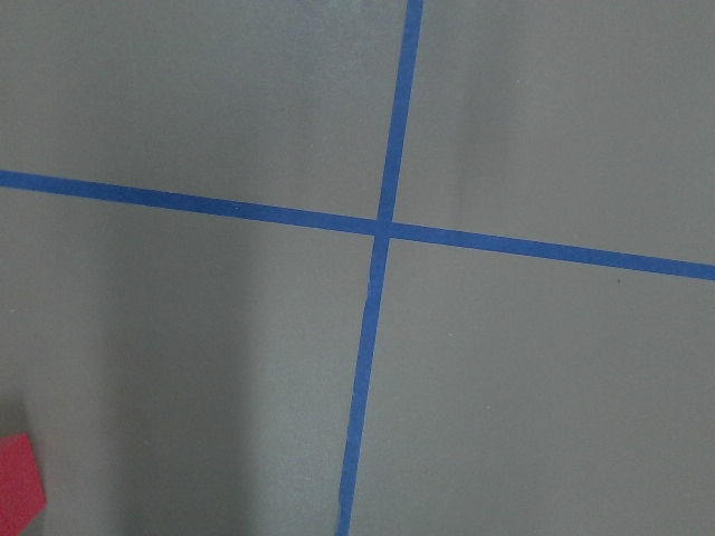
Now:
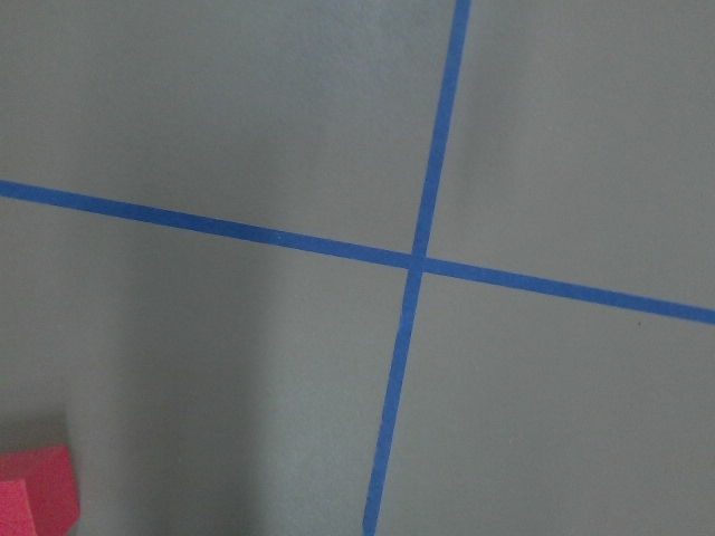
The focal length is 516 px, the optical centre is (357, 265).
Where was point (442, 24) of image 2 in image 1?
out of view
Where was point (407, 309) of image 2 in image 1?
[375, 277]
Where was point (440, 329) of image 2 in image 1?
[410, 296]
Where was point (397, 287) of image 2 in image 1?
[363, 254]
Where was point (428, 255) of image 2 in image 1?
[394, 220]
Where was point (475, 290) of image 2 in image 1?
[445, 254]
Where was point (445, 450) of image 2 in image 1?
[420, 420]
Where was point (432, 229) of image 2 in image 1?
[398, 192]
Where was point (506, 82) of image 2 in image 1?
[469, 33]
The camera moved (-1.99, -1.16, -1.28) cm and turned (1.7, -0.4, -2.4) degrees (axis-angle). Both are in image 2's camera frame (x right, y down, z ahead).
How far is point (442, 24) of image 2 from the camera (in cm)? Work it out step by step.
Same point in image 1: out of view, so can't triangulate
Depth: about 33.3 cm
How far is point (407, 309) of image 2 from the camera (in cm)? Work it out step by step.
Same point in image 1: (375, 277)
Lens distortion: small
With the camera's turn undone = (375, 277) rotated by (-1.7, 0.4, 2.4) degrees = (378, 293)
Parallax in x = 378 - 407 = -29 px
Pixels from centre = 378 - 357 = 21 px
Depth = (focal length * move right - pixels from centre * move ahead) / parallax = (516 * (-1.99) - 21 * (-1.28)) / (-29) = (-1026.84 - (-26.88)) / (-29) = -999.96 / (-29) = 34.5 cm
